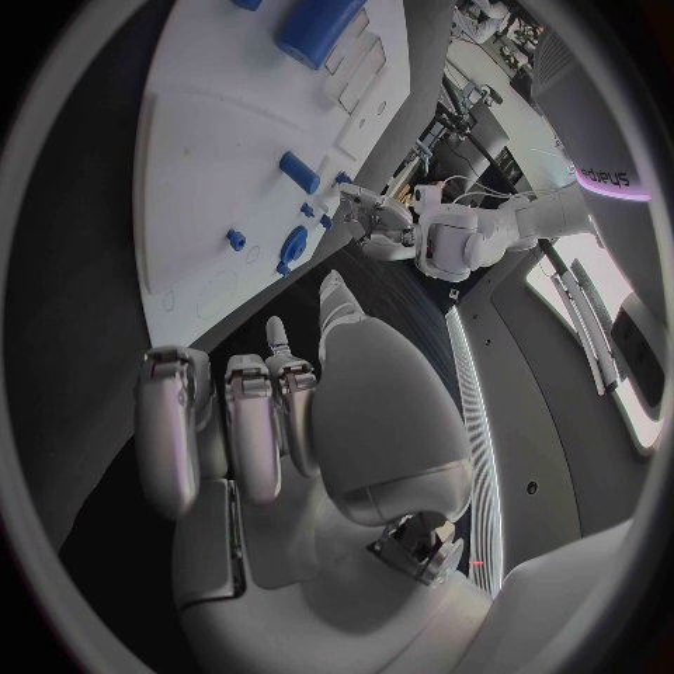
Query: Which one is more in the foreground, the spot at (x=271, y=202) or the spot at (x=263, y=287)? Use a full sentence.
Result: Out of the spot at (x=271, y=202) and the spot at (x=263, y=287), closest to the camera is the spot at (x=271, y=202).
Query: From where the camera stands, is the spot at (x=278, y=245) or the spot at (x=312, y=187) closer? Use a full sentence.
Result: Of the spot at (x=278, y=245) and the spot at (x=312, y=187), the one in front from the camera's view is the spot at (x=312, y=187).
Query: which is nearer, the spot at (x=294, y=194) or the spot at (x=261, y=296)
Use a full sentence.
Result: In the comparison between the spot at (x=294, y=194) and the spot at (x=261, y=296), the closer to the camera is the spot at (x=294, y=194).
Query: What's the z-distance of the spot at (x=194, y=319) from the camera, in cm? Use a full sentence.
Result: In camera coordinates, the spot at (x=194, y=319) has a depth of 18.5cm.
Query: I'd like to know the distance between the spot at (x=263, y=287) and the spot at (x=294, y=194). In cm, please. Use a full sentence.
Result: Going straight from the spot at (x=263, y=287) to the spot at (x=294, y=194) covers 15.6cm.
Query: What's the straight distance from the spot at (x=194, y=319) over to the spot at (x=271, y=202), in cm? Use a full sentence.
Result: In the real scene, the spot at (x=194, y=319) and the spot at (x=271, y=202) are separated by 13.7cm, point to point.
